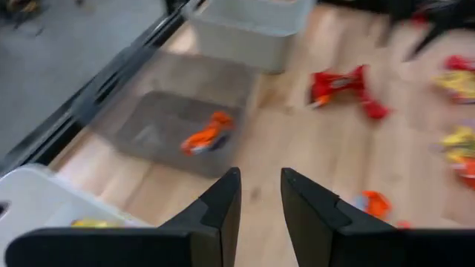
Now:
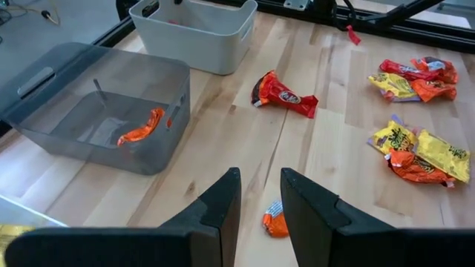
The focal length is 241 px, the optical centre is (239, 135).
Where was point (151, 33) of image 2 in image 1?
[204, 33]
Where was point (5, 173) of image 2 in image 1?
[84, 171]
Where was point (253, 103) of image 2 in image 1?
[310, 104]
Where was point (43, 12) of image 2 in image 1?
[77, 1]
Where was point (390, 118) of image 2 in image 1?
[459, 122]
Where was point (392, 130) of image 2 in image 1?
[463, 136]
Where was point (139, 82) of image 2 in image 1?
[198, 83]
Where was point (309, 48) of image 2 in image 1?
[363, 41]
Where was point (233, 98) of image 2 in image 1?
[288, 98]
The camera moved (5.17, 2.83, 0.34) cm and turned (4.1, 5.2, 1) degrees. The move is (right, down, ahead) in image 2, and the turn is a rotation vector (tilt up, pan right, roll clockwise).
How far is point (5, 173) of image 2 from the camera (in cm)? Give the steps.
Same point in image 1: (84, 171)
Lens distortion: small
With the camera's turn undone = (84, 171) rotated by (-4.1, -5.2, -1) degrees = (49, 195)
Parallax in x = 49 - 5 = 44 px
Pixels from centre = 49 - 239 = -190 px
Depth = (focal length × move right - pixels from centre × move ahead) / parallax = (241 × 5.17 - (-190) × 0.34) / 44 = (1245.97 - (-64.6)) / 44 = 1310.57 / 44 = 29.8 cm
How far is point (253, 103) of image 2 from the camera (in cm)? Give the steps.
Same point in image 1: (310, 104)
Lens distortion: small
With the camera's turn undone = (310, 104) rotated by (-4.1, -5.2, -1) degrees = (286, 121)
Parallax in x = 286 - 253 = 33 px
Pixels from centre = 286 - 239 = 47 px
Depth = (focal length × move right - pixels from centre × move ahead) / parallax = (241 × 5.17 - 47 × 0.34) / 33 = (1245.97 - 15.98) / 33 = 1229.99 / 33 = 37.3 cm
